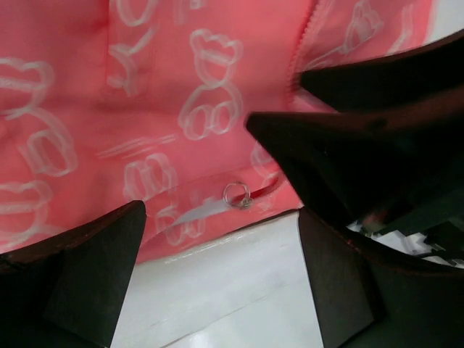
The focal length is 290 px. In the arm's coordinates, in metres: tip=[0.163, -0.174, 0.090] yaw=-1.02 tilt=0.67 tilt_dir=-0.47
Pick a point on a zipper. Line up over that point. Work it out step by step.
Zipper: at (308, 32)
Going straight down, the gripper lands at: (174, 163)
Error right in the image ≈ 0.094 m
Error up in the image ≈ 0.076 m
Image right, in the arm's axes = (cos(yaw), sin(yaw)) = (cos(-1.02), sin(-1.02)) = (0.523, -0.852)
Image up, in the arm's axes = (-sin(yaw), cos(yaw)) = (0.852, 0.523)
Move = error right × image right + error up × image up = 0.094 × (0.523, -0.852) + 0.076 × (0.852, 0.523) = (0.114, -0.040) m
New position = tip + move = (0.163, -0.174) + (0.114, -0.040) = (0.277, -0.214) m
Length of the move = √(0.114² + (-0.040)²) = 0.121 m
Already lined up (within 0.02 m)? 0.121 ≥ 0.02, so no
